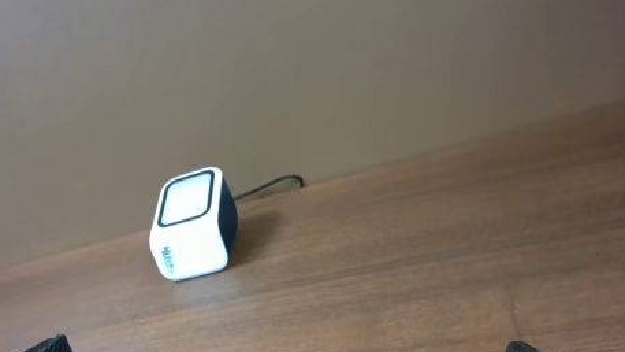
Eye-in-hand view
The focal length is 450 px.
is the camera less than 1000 millimetres away from pixel (33, 33)
(yes/no)
yes

How far are pixel (394, 166) and pixel (23, 66) from each other? Answer in mm.
529 millimetres

Camera-to-pixel (498, 275) range? Answer in mm.
362 millimetres

I'd like the distance from the camera to pixel (394, 166). Answer in mm.
613 millimetres

Which lies at the greater depth: pixel (426, 207) or pixel (555, 230)?
pixel (426, 207)

